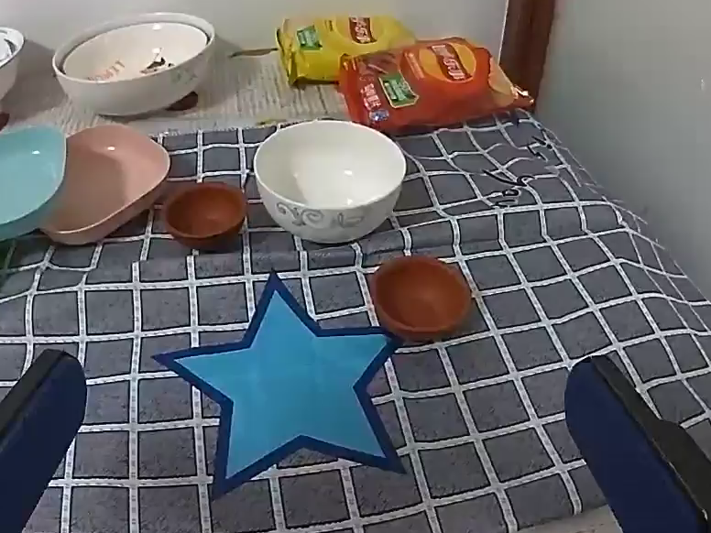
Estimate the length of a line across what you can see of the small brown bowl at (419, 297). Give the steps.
Real size ≈ 7.1 cm
Opposite edges: (373, 298), (471, 298)
Apparent size = 471 − 373 = 98 px
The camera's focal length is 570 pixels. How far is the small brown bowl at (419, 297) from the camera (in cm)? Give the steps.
Depth = focal length × real size ÷ apparent size = 570 × 7.1 ÷ 98 = 41.3 cm
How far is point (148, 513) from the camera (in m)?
0.28
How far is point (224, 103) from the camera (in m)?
0.64
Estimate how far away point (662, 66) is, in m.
0.54
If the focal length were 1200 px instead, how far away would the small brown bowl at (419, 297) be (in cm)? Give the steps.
Depth = focal length × real size ÷ apparent size = 1200 × 7.1 ÷ 98 = 86.9 cm
